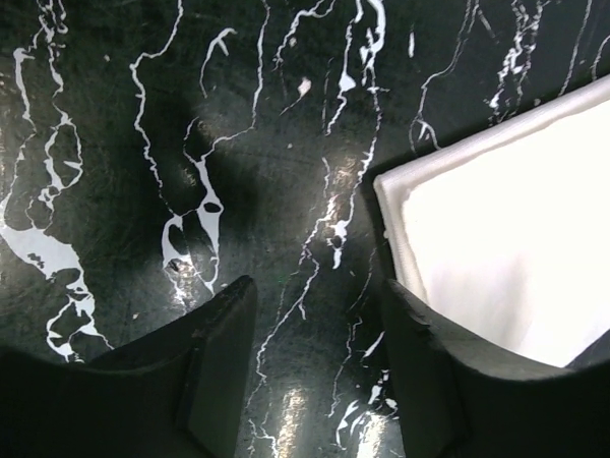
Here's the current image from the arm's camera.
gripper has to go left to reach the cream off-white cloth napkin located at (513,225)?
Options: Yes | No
No
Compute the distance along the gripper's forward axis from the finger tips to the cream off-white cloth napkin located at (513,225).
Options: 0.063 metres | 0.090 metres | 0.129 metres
0.090 metres
